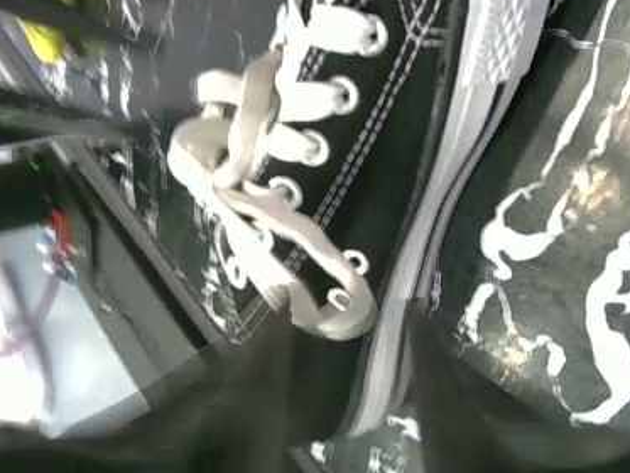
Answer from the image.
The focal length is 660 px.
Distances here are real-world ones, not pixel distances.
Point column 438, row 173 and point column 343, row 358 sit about 78 mm from each other.
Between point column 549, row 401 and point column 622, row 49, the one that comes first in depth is point column 622, row 49.
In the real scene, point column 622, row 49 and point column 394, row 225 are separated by 79 mm, point to point.
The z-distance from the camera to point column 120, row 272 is 517 mm.
